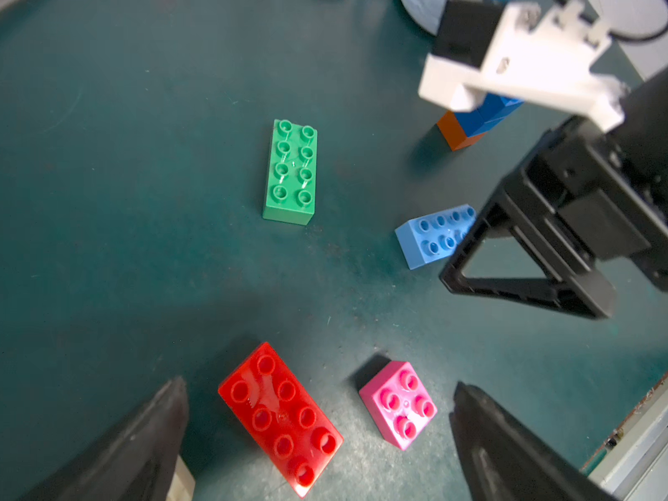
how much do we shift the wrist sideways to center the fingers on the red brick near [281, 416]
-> 1.9 cm left
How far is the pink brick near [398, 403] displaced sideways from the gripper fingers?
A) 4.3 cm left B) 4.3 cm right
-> B) 4.3 cm right
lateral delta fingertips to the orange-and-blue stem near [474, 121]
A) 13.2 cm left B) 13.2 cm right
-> B) 13.2 cm right
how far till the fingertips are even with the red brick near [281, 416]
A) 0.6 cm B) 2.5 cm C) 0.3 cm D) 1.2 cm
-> B) 2.5 cm
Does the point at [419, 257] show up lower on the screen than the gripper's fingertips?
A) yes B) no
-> B) no
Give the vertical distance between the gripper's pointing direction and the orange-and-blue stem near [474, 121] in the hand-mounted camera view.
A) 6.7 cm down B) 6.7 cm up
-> B) 6.7 cm up
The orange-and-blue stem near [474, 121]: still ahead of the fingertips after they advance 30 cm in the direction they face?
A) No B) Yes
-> A) No
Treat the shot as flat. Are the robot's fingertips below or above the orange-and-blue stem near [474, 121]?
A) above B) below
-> B) below
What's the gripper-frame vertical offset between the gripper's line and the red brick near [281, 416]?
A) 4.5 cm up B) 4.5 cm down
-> B) 4.5 cm down
